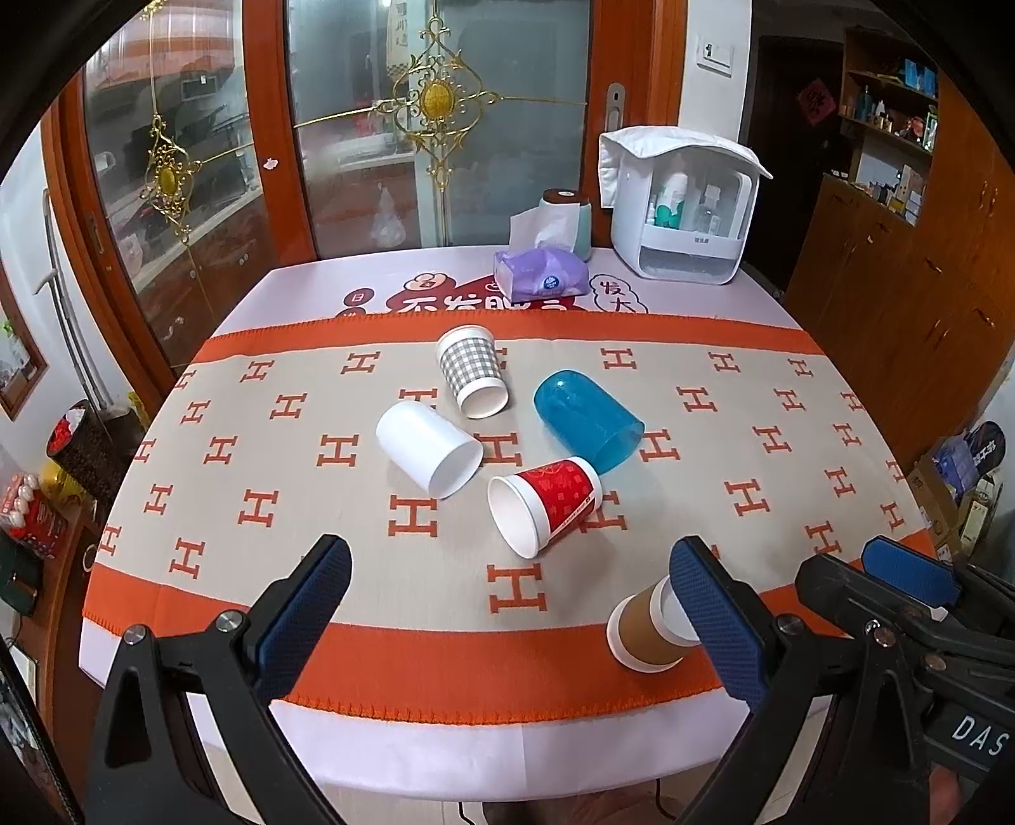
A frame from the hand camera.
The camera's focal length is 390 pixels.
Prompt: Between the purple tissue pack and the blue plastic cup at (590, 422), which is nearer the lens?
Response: The blue plastic cup

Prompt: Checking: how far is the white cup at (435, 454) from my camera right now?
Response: 32.7 cm

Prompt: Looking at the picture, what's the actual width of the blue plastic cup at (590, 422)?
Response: 6.5 cm

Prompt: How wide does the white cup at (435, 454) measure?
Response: 5.9 cm

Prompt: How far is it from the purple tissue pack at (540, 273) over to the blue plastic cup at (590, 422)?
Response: 32.4 cm

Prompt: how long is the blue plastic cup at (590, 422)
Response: 11.3 cm

